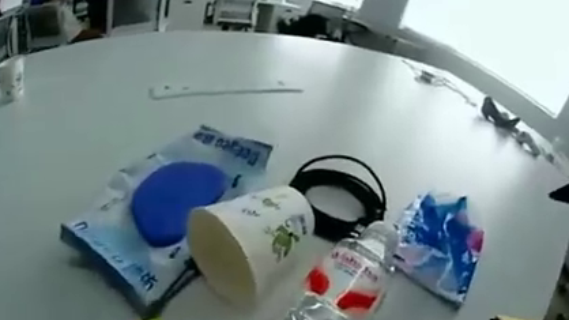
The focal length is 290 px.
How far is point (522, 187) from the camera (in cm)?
54.5
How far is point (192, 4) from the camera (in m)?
2.232
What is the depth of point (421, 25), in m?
2.274
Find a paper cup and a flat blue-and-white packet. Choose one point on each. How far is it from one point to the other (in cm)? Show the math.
Paper cup: at (248, 240), depth ~ 16.9 cm
Flat blue-and-white packet: at (110, 237), depth ~ 18.9 cm
Gap in the image plane ~ 12.8 cm
Depth gap = 18.9 - 16.9 = 2.0 cm
Total distance = sqrt(gap in the image plane**2 + depth gap**2) = sqrt(12.8**2 + 2.0**2) = 13.0 cm
